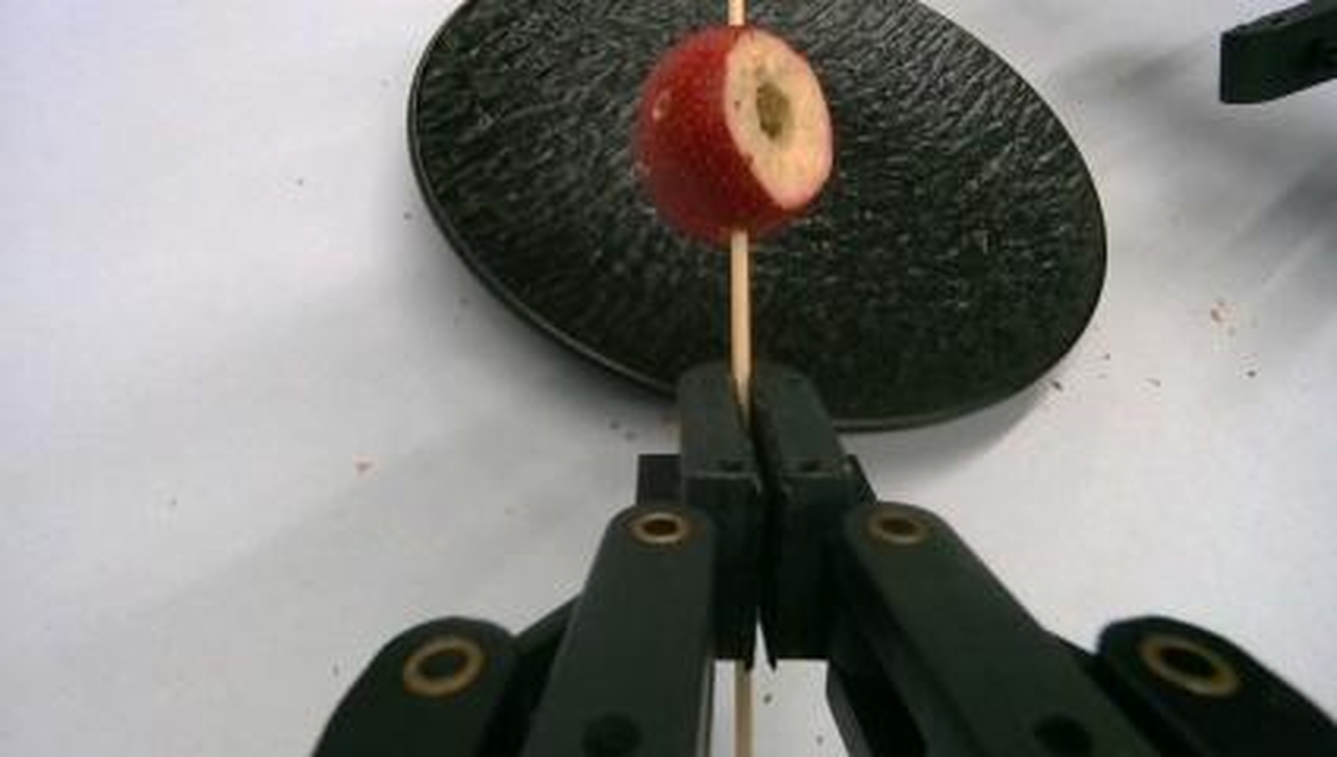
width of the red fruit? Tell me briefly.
Best guess: 2.7 cm.

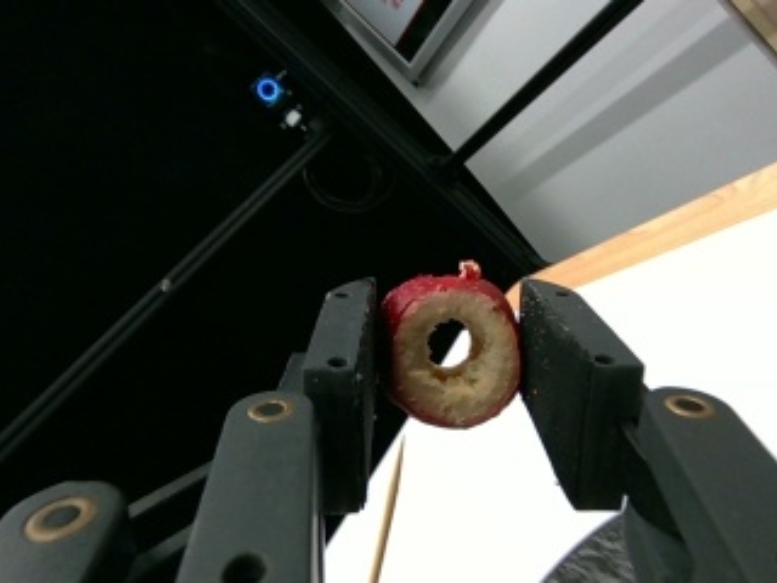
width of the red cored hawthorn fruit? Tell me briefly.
Best guess: 2.6 cm.

